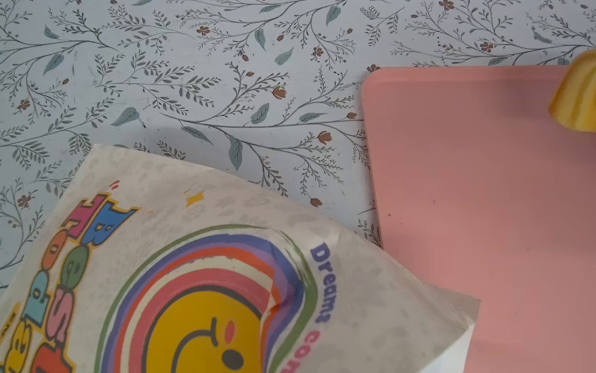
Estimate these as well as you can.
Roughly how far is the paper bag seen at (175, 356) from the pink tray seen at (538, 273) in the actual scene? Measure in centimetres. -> 36.4 centimetres
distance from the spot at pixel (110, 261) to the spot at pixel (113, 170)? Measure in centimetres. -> 7.2 centimetres
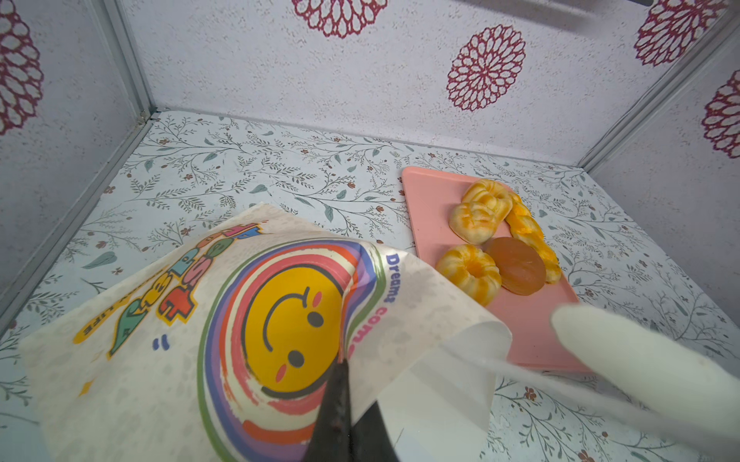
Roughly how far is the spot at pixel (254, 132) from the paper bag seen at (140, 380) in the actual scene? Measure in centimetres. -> 50.4 centimetres
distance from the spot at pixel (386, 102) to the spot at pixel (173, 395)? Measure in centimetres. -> 63.9 centimetres
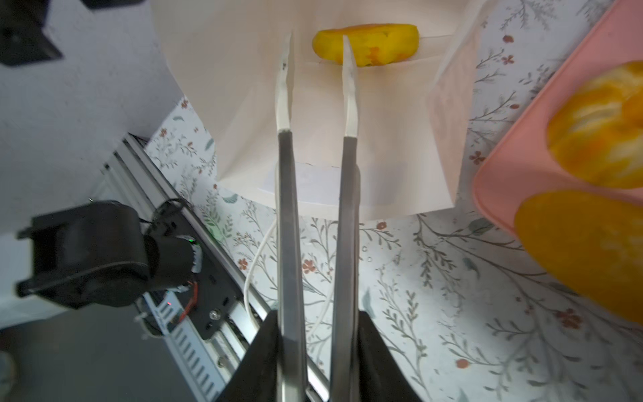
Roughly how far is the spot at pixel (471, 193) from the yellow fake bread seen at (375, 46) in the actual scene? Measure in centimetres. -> 16.6 centimetres
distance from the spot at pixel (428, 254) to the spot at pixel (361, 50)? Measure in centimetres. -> 19.7 centimetres
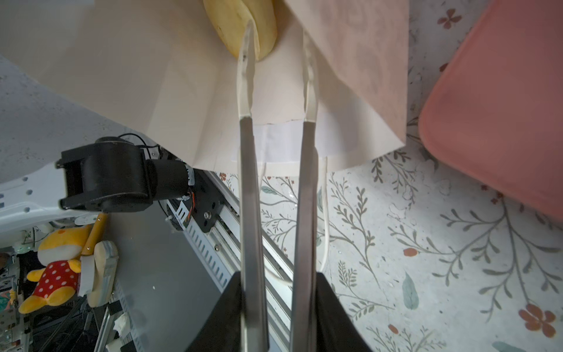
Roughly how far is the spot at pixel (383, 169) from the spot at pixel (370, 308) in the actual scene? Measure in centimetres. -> 12.7 centimetres
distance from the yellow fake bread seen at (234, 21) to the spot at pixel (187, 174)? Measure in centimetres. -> 24.3 centimetres
